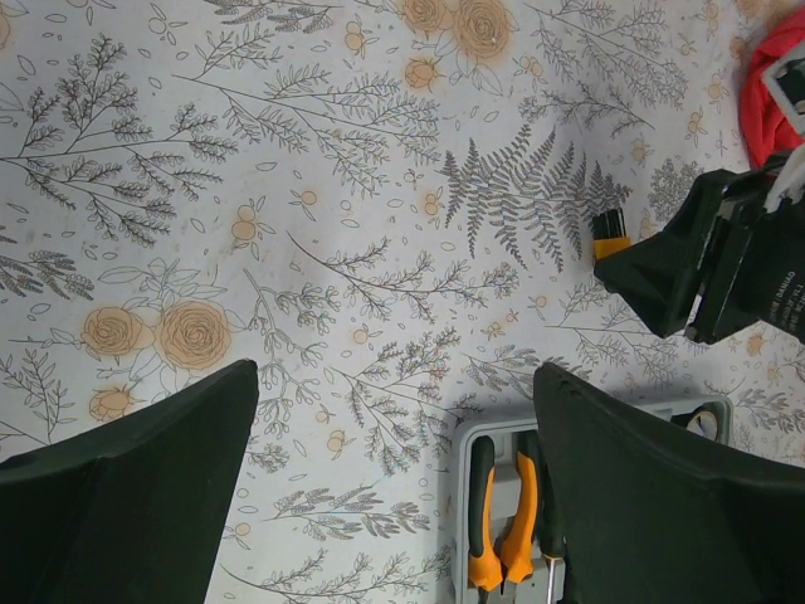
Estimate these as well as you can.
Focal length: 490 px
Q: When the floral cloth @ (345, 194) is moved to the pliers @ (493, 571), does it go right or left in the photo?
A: Right.
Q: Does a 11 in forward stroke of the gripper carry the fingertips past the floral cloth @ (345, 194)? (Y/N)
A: Y.
